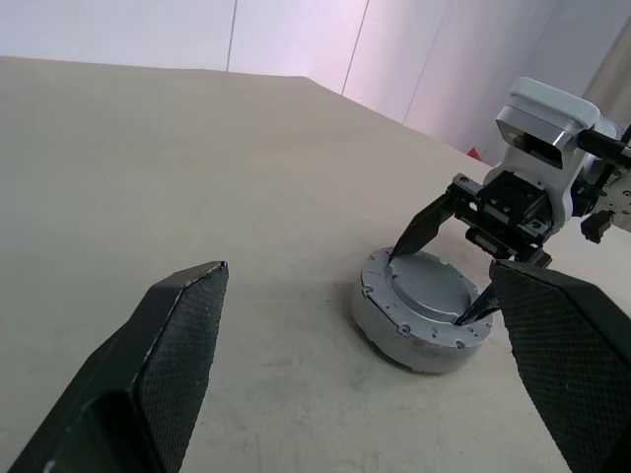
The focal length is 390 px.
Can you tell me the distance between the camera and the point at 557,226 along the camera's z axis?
10.58 inches

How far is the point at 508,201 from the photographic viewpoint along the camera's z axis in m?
0.261

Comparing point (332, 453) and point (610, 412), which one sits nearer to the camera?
point (610, 412)

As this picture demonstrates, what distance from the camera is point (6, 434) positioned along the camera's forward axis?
16.8 centimetres

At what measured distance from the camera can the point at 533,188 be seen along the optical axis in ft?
0.847

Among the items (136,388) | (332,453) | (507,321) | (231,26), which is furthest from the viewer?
(231,26)

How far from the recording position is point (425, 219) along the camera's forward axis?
0.931 feet

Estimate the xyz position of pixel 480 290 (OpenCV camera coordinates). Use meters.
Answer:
(0.146, 0.046, 0.349)

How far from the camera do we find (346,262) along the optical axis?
0.336 m

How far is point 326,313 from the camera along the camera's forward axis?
279 millimetres

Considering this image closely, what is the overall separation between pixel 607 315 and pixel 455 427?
0.631ft

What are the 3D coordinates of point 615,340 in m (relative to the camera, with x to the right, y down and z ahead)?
(0.048, 0.017, 0.063)

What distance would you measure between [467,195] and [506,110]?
0.077 m

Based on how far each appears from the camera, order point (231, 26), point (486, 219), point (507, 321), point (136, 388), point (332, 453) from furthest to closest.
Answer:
point (231, 26), point (486, 219), point (332, 453), point (507, 321), point (136, 388)

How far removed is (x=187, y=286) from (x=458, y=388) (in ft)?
0.760

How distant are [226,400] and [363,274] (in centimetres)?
11.8

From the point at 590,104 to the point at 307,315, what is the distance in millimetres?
207

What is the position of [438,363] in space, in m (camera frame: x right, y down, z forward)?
(0.075, 0.078, 0.243)

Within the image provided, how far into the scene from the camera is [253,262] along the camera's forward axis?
1.001 ft

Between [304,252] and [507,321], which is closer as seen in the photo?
[507,321]

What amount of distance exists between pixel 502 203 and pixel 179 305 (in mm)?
246

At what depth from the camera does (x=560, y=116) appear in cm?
20.1

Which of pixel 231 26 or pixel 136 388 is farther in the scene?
pixel 231 26
